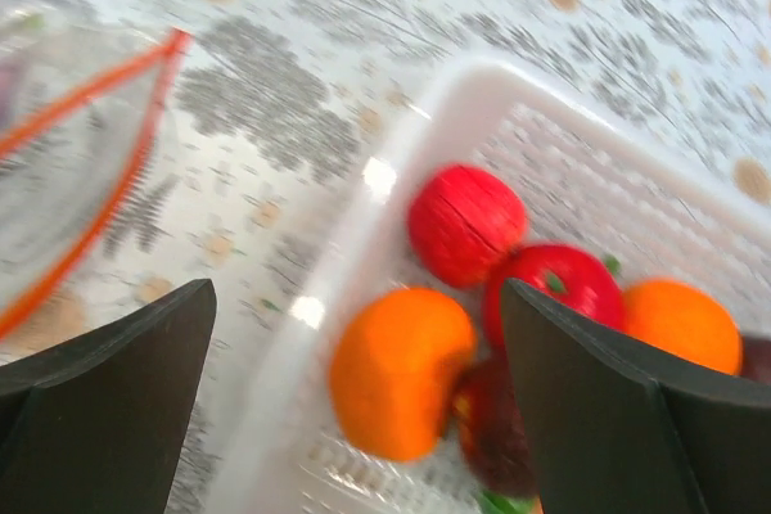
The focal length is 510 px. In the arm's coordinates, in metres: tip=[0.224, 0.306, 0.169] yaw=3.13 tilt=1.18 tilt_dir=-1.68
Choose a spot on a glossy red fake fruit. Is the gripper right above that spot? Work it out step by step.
Glossy red fake fruit: pixel (560, 271)
Where the gripper would land: (326, 314)
Gap right in the picture ~ 0.127 m
Gap up in the picture ~ 0.029 m
Picture right, in the arm's axes = (cos(yaw), sin(yaw)) = (cos(3.13), sin(3.13)) = (-1.000, 0.012)
Picture up, in the arm's axes = (-sin(yaw), cos(yaw)) = (-0.012, -1.000)
Move = gap right * picture right + gap up * picture up = 0.127 * (-1.000, 0.012) + 0.029 * (-0.012, -1.000) = (-0.127, -0.027) m
Goal = tip + move = (0.224, 0.306) + (-0.127, -0.027) = (0.097, 0.279) m
Distance to move = sqrt((-0.127)**2 + (-0.027)**2) = 0.130 m
Lined up (within 0.02 m)? 0.130 >= 0.02, so no
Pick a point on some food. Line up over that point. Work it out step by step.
Food: pixel (404, 352)
Where the gripper would land: (326, 314)
Gap right in the picture ~ 0.045 m
Gap up in the picture ~ -0.011 m
Picture right, in the arm's axes = (cos(yaw), sin(yaw)) = (cos(3.13), sin(3.13)) = (-1.000, 0.012)
Picture up, in the arm's axes = (-sin(yaw), cos(yaw)) = (-0.012, -1.000)
Move = gap right * picture right + gap up * picture up = 0.045 * (-1.000, 0.012) + (-0.011) * (-0.012, -1.000) = (-0.045, 0.012) m
Goal = tip + move = (0.224, 0.306) + (-0.045, 0.012) = (0.179, 0.318) m
Distance to move = sqrt((-0.045)**2 + 0.012**2) = 0.047 m
Lined up before the move (within 0.02 m)? 0.047 >= 0.02, so no
